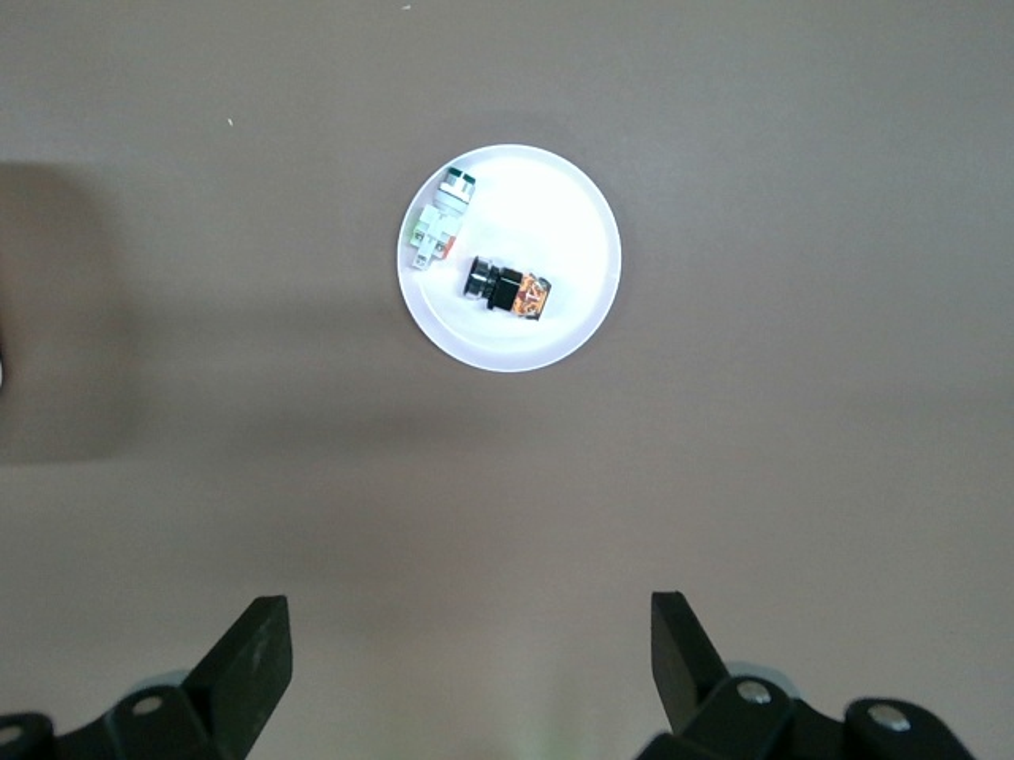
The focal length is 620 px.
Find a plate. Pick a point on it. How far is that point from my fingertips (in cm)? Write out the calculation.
Where the fingertips would meet: at (470, 605), depth ≈ 16.4 cm
Plate: at (541, 220), depth ≈ 51.1 cm
Forward = object depth - fingertip depth = 51.1 - 16.4 = 34.7 cm
Right of the fingertips ≈ 3.6 cm
Down from the fingertips ≈ -19.4 cm
Distance = √(forward² + right² + down²) = √(34.7² + 3.6² + (-19.4)²) = 39.9 cm
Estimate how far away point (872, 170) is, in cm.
50.9
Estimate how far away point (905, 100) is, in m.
0.498
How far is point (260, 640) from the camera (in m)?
0.132
